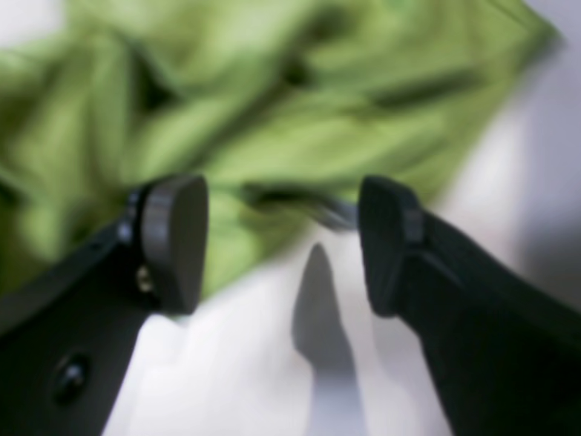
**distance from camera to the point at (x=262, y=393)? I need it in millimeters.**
Approx. 146 millimeters

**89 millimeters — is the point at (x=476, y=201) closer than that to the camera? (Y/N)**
N

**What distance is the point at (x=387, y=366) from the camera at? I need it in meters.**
Approx. 0.14 meters

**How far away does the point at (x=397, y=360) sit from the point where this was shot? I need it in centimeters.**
Approx. 14 centimeters

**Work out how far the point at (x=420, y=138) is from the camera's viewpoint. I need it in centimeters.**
Approx. 15 centimeters

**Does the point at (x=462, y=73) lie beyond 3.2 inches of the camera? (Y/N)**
Y

